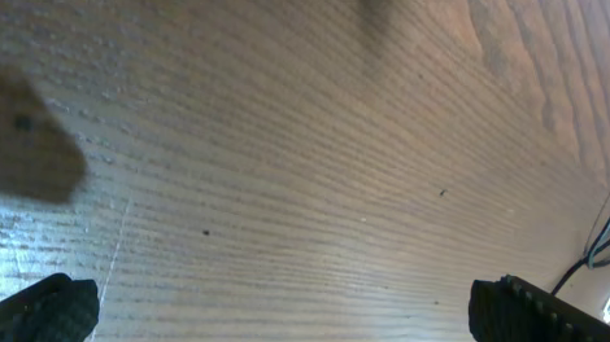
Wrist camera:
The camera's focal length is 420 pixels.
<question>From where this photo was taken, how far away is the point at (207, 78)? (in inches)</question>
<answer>4.4 in.</answer>
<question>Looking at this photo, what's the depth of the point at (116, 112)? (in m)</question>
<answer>0.102 m.</answer>
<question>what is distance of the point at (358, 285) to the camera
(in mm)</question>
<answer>214 mm.</answer>
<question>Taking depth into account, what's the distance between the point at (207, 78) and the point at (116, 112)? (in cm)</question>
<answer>2.5 cm.</answer>
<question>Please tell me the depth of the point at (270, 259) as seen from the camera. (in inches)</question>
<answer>6.5 in.</answer>
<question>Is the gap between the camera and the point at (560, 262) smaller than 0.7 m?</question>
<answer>Yep.</answer>
